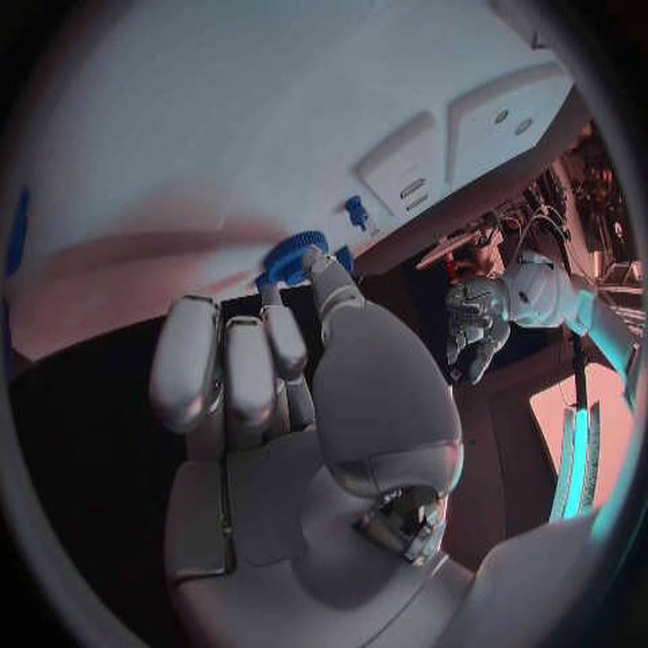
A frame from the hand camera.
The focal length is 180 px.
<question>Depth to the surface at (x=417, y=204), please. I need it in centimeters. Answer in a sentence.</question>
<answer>The range from the camera to the surface at (x=417, y=204) is 15.8 centimeters.</answer>
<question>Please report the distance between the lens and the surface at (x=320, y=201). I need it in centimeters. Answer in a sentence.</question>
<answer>Along the camera's viewing axis, the surface at (x=320, y=201) is 11.2 centimeters out.</answer>
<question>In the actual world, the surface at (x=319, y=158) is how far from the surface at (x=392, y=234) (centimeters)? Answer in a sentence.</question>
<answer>The estimated distance from the surface at (x=392, y=234) to the surface at (x=319, y=158) is 21.5 centimeters.</answer>
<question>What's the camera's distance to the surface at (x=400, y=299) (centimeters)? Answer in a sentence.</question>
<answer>The z-distance from the camera to the surface at (x=400, y=299) is 190.6 centimeters.</answer>
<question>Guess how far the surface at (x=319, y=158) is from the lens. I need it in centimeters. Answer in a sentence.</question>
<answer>The distance from the camera to the surface at (x=319, y=158) is 7.6 centimeters.</answer>
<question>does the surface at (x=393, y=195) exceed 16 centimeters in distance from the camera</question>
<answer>nope</answer>
